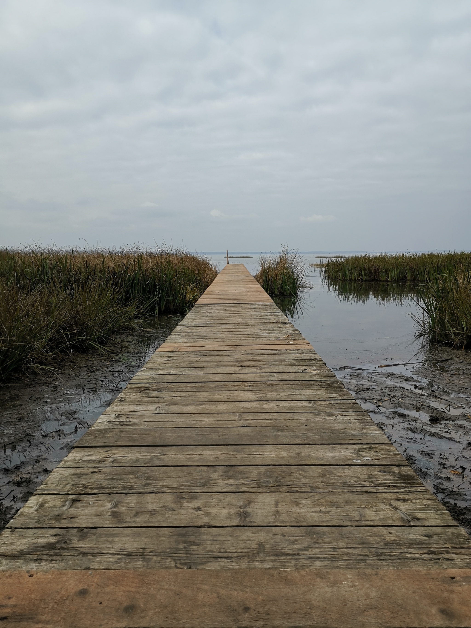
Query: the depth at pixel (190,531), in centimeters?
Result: I'd estimate 129.0 cm.
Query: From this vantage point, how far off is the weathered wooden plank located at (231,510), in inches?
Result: Roughly 52.2 in from the viewpoint.
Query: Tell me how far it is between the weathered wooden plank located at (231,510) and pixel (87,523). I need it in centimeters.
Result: They're about 38.6 cm apart.
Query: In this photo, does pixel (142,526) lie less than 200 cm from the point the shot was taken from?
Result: Yes
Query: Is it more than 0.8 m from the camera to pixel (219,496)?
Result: Yes
